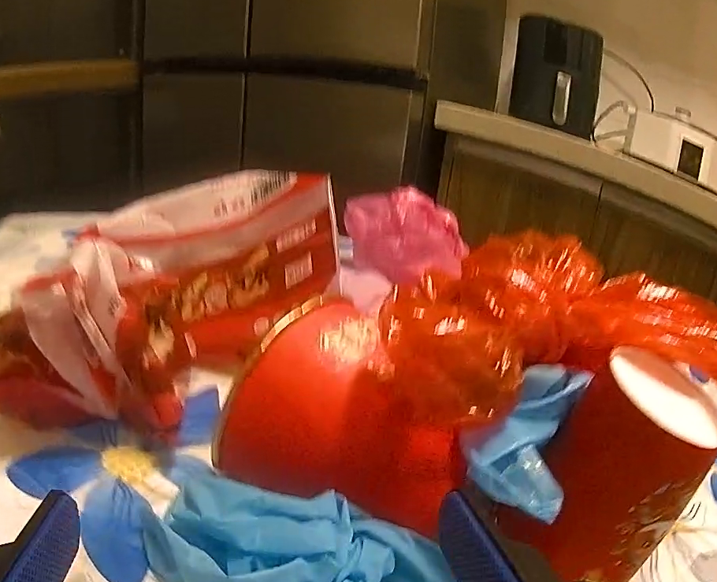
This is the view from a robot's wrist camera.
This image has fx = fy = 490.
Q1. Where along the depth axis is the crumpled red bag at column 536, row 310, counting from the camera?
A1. about 15.0cm

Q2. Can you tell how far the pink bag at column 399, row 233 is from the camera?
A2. about 32.2cm

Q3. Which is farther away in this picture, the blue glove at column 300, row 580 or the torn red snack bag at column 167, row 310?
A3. the torn red snack bag

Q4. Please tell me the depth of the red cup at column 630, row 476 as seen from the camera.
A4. about 12.3cm

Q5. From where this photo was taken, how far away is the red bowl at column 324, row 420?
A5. about 15.1cm

